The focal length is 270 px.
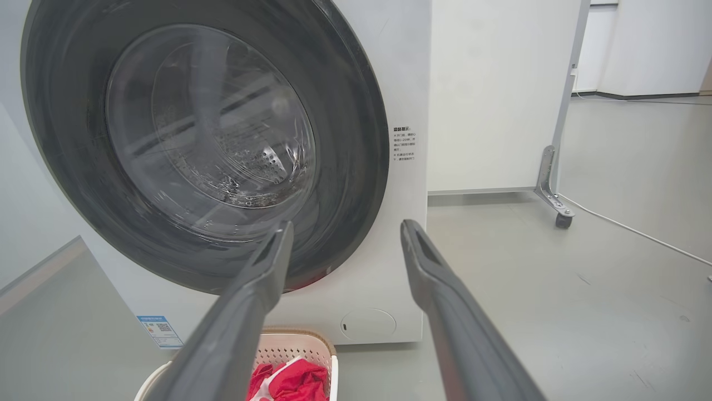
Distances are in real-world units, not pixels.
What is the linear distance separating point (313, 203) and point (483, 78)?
0.776m

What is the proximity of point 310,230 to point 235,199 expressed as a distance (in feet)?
0.467

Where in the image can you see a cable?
(638, 232)

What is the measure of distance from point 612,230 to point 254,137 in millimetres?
1118

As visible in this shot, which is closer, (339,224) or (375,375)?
(339,224)

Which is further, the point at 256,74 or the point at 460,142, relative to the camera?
the point at 460,142

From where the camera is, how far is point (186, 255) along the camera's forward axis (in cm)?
44.9

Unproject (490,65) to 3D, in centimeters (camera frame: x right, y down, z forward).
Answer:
(41.9, -48.8, 83.9)

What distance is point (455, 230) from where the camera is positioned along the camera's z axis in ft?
3.223

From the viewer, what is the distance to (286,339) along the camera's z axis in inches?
19.78

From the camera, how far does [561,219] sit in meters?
0.917

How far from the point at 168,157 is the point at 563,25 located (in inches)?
42.31

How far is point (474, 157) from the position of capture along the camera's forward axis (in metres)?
0.998

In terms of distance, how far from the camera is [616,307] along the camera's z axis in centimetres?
62.1

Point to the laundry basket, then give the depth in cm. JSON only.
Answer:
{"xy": [289, 348], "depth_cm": 50.7}

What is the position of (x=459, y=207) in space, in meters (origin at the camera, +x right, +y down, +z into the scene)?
(0.427, -0.061, 1.127)

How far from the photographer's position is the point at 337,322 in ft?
1.862

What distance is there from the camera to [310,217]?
42.5cm

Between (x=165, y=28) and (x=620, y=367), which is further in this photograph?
(x=620, y=367)
